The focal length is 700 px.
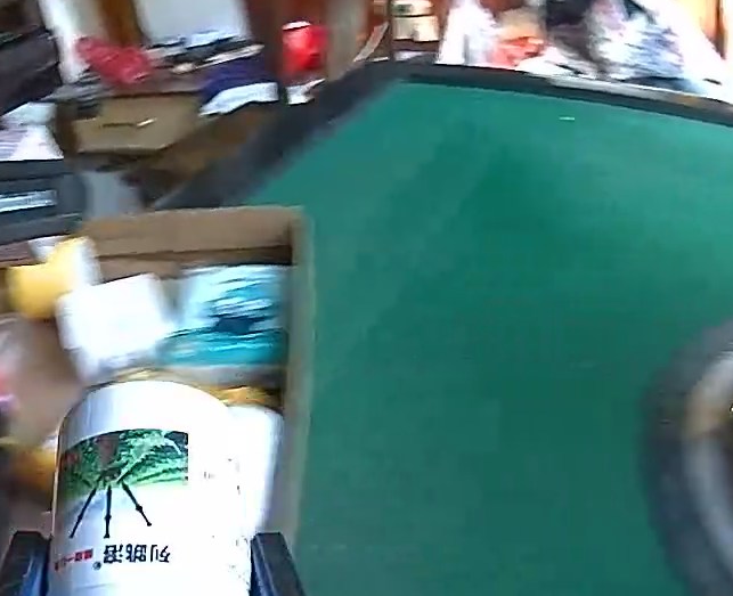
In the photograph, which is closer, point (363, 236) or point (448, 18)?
point (363, 236)

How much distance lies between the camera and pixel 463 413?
0.293 metres

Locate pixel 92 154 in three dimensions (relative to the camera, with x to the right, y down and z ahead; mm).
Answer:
(-1091, -609, 2693)

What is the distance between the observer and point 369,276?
1.268 feet

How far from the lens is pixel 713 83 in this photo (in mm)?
1739

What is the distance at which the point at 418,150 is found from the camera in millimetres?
536

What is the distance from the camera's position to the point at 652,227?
0.417 m

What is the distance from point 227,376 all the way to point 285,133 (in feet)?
1.116

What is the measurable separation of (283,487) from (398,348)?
0.126 metres

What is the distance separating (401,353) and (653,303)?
0.142m

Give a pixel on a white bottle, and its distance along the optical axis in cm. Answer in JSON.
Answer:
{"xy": [145, 555], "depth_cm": 9.3}

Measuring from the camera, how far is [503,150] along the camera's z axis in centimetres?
52.5

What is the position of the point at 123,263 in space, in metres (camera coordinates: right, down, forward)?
(-0.133, -0.020, 0.374)

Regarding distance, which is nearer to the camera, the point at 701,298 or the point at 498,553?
the point at 498,553

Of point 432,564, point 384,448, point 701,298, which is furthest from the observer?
point 701,298

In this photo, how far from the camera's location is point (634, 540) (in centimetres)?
23.3

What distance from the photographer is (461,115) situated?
23.54 inches

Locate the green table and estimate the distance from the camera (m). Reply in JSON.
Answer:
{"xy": [555, 236], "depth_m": 0.413}

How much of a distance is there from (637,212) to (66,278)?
34.8cm
